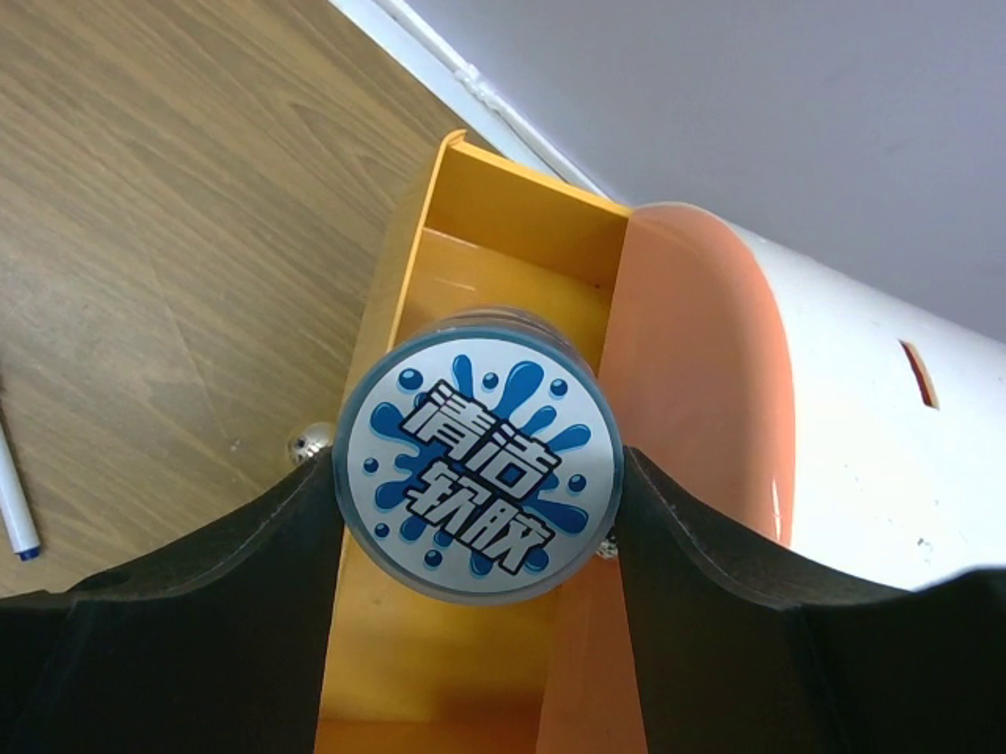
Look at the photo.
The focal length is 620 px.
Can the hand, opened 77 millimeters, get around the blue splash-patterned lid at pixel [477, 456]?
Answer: yes
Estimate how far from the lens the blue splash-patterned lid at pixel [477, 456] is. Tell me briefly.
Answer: Looking through the camera, the blue splash-patterned lid at pixel [477, 456] is about 127 millimeters away.
